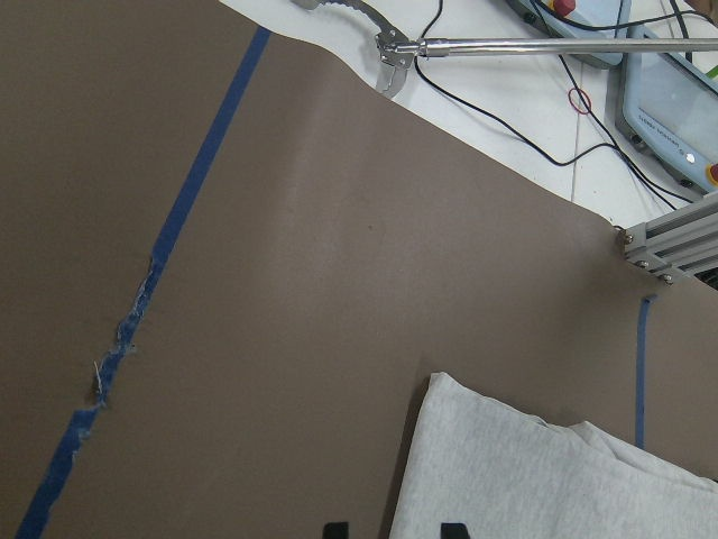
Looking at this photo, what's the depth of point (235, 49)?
I'd estimate 0.369 m.

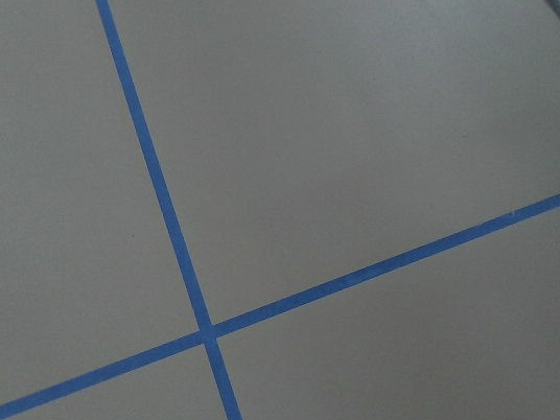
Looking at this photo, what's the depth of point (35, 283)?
I'd estimate 0.391 m.

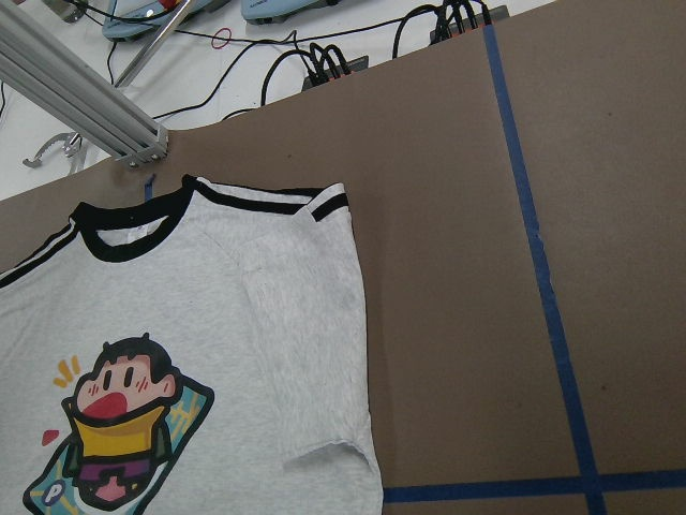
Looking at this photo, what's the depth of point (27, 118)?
I'd estimate 0.973 m.

